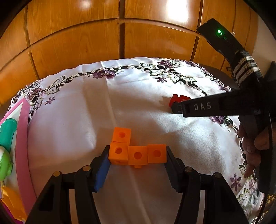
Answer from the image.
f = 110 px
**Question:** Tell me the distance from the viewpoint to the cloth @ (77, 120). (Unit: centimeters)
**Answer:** 14.5

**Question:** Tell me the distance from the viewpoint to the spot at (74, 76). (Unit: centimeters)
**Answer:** 23.8

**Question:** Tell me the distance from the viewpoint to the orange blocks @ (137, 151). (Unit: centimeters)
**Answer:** 10.4

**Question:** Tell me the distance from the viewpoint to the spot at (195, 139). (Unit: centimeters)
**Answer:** 14.0

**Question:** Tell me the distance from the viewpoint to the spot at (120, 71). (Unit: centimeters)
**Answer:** 25.7

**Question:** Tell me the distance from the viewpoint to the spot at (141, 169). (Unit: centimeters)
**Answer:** 10.8

